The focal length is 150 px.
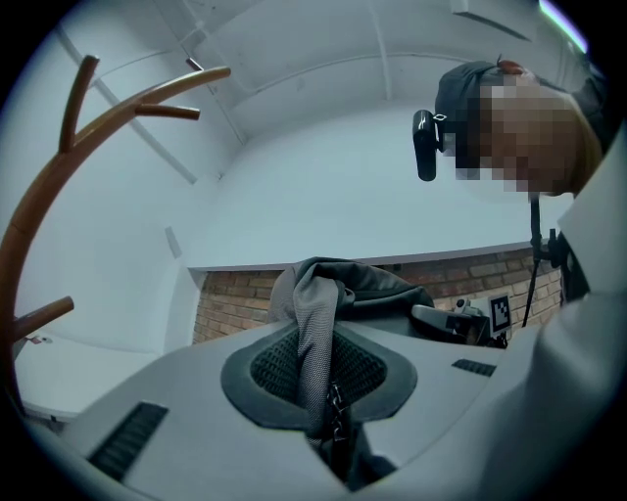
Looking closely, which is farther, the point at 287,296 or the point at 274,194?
the point at 274,194

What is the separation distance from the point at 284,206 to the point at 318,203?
0.193m

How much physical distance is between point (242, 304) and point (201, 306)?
0.427m

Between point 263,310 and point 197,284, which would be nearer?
point 263,310

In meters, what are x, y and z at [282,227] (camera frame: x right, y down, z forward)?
(-0.160, -0.106, 0.713)

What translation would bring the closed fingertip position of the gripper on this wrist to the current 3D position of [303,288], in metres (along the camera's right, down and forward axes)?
(-0.017, -0.023, 0.001)

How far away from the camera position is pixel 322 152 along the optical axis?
2.925 feet

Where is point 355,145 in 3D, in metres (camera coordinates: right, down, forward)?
(0.256, -0.671, 0.829)

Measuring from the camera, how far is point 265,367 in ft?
0.212

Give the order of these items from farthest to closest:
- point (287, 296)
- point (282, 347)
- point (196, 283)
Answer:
point (196, 283) → point (287, 296) → point (282, 347)

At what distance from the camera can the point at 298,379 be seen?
86mm

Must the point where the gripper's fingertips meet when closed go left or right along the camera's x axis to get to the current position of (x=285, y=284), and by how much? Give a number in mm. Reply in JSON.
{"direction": "left", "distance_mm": 33}

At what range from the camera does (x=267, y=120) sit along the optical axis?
1.451 metres

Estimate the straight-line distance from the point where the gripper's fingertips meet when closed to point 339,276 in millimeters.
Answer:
38

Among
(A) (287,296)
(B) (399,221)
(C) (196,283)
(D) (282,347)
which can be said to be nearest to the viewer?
(D) (282,347)

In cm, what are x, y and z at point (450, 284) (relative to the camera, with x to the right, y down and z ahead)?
(57.1, 15.0, 49.4)

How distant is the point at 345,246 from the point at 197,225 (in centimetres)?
121.7

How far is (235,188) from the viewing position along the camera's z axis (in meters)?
1.057

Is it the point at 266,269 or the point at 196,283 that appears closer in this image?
the point at 266,269

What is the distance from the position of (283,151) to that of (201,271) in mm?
1115

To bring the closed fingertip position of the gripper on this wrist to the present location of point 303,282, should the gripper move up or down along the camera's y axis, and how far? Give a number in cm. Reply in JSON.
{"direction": "up", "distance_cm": 2.7}

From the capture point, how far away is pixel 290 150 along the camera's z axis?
1.037 meters

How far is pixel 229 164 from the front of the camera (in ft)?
4.432

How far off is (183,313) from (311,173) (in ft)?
4.166

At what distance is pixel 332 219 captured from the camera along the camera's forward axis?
642 mm

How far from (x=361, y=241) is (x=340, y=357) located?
1.681 feet

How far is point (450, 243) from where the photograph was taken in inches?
17.34
